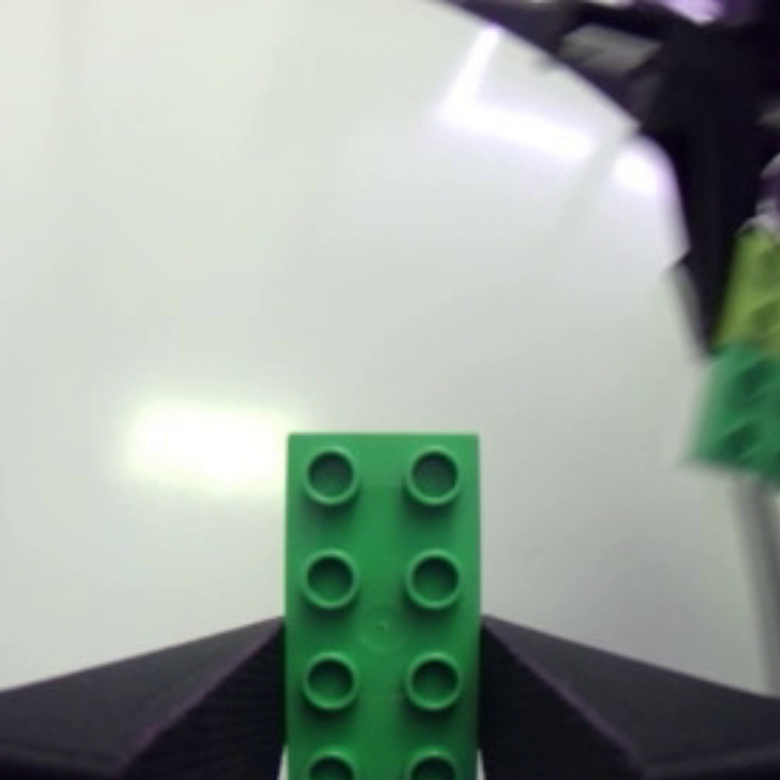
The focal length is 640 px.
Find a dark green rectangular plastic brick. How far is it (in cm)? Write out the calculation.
Pixel: (382, 623)
Endpoints: (284, 621), (479, 621)
Size in pixels = 479 - 284 = 195 px
Real size: about 3.1 cm
Distance from the camera = focal length * real size / size in pixels = 640 * 3.1 / 195 = 10.2 cm
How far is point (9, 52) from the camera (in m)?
0.41
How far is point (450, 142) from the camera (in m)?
0.47
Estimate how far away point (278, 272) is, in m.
0.34
